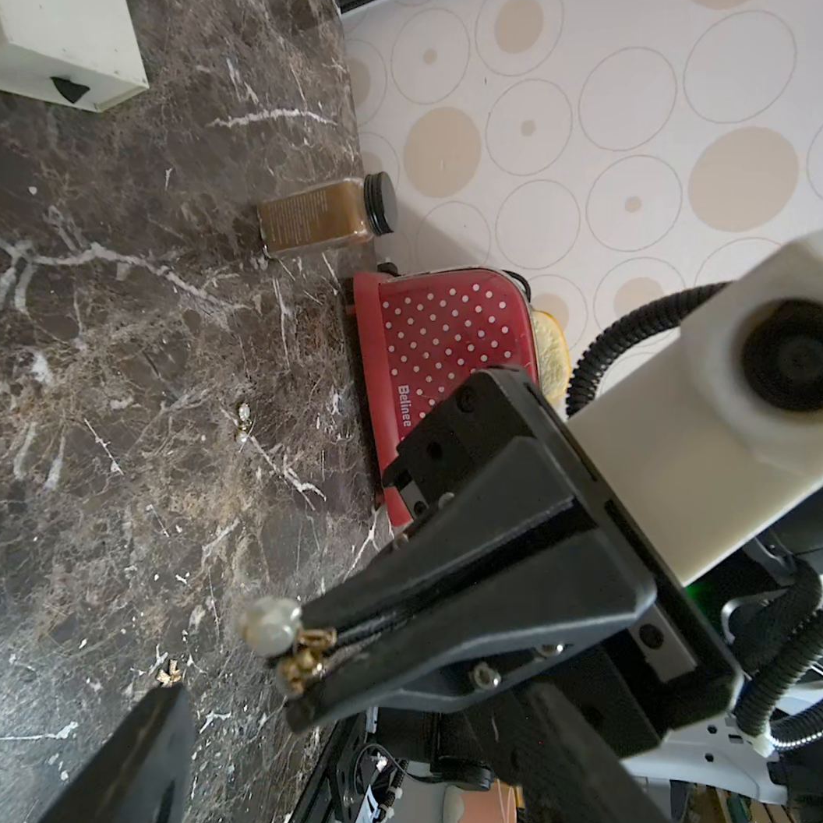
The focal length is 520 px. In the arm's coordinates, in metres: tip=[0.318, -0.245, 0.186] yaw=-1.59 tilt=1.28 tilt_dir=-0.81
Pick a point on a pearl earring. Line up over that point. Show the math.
Pearl earring: pixel (273, 626)
Going straight down, the gripper lands at: (341, 709)
Gap right in the picture ~ -0.011 m
Gap up in the picture ~ 0.014 m
Picture right, in the arm's axes = (cos(yaw), sin(yaw)) = (cos(-1.59), sin(-1.59)) = (-0.019, -1.000)
Picture up, in the arm's axes = (-sin(yaw), cos(yaw)) = (1.000, -0.019)
Move = gap right * picture right + gap up * picture up = -0.011 * (-0.019, -1.000) + 0.014 * (1.000, -0.019) = (0.014, 0.011) m
New position = tip + move = (0.318, -0.245) + (0.014, 0.011) = (0.332, -0.234) m
Distance to move = sqrt(0.014**2 + 0.011**2) = 0.018 m
Already lined up (within 0.02 m)? 0.018 < 0.02, so yes
